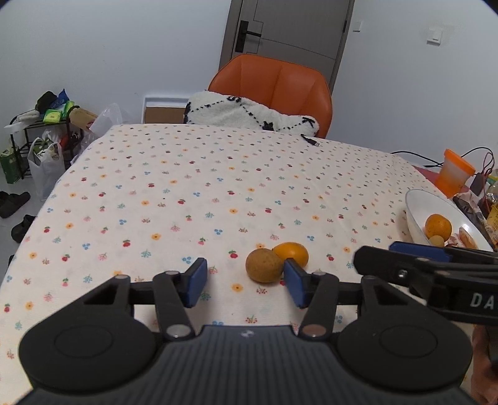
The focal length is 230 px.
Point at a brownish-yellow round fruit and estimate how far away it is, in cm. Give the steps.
Position in the image: (263, 264)
Edges: (264, 248), (264, 282)
Span in the image = 282 − 248 = 34 px
Real span ≈ 2.5 cm
Depth = focal length × real span ÷ span in the image = 230 × 2.5 ÷ 34 = 16.9 cm
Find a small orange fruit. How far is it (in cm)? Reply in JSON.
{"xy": [436, 224], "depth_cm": 22.8}
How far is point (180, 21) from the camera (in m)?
1.09
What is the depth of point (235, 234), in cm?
20.6
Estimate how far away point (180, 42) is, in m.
1.19
